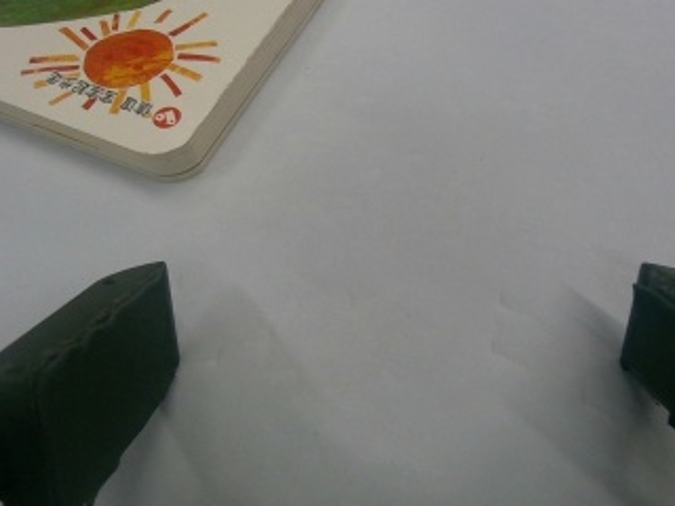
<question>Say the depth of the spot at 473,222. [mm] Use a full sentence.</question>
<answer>From the viewpoint of this photo, the spot at 473,222 is 110 mm away.</answer>
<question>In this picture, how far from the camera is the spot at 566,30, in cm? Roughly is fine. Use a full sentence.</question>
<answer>The camera sees the spot at 566,30 at a depth of 14 cm.</answer>
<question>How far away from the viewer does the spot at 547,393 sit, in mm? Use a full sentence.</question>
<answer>Measured from the camera, the spot at 547,393 is 92 mm away.</answer>
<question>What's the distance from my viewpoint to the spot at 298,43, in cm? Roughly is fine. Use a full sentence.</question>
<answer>In camera coordinates, the spot at 298,43 has a depth of 14 cm.</answer>
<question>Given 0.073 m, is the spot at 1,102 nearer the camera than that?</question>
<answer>no</answer>
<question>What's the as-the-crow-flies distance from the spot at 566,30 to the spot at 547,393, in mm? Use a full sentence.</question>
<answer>Measured in 3D, the distance from the spot at 566,30 to the spot at 547,393 is 113 mm.</answer>
